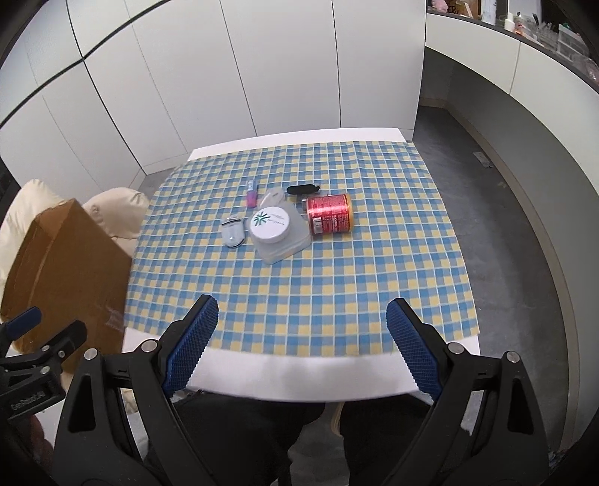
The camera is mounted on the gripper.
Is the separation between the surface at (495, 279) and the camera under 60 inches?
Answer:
yes
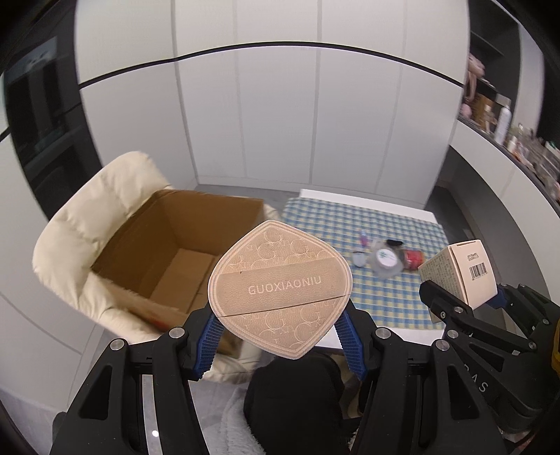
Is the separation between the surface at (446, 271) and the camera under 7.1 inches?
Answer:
yes
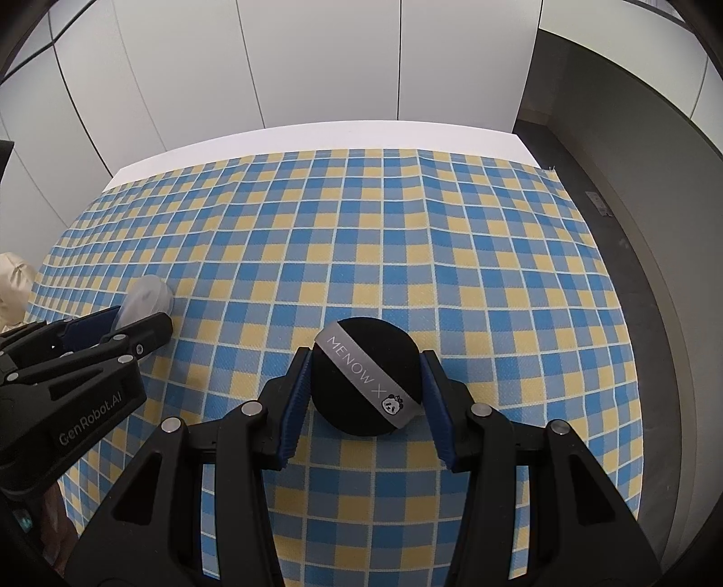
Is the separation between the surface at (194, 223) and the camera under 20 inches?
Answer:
yes
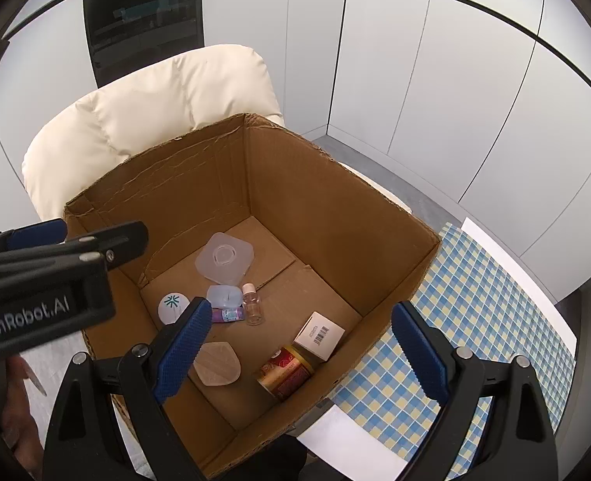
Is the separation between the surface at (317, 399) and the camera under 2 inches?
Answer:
no
